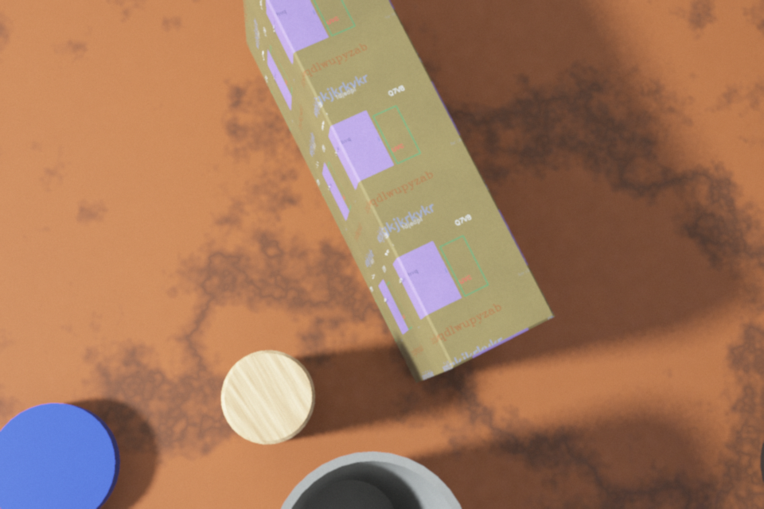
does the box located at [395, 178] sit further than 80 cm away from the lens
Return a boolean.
False
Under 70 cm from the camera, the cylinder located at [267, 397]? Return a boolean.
True
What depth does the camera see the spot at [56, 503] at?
40 cm.
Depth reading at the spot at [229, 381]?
37 cm.
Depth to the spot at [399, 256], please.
35 cm.
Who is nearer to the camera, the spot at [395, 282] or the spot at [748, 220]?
The spot at [395, 282].
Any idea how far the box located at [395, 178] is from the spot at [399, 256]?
3 cm.
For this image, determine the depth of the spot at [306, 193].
44 cm.
